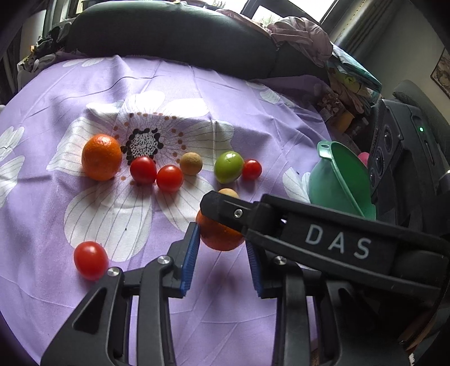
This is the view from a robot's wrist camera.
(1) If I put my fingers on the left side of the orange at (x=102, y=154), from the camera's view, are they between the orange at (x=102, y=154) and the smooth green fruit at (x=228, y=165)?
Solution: no
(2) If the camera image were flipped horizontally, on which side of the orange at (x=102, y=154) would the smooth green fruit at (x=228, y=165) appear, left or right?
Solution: left
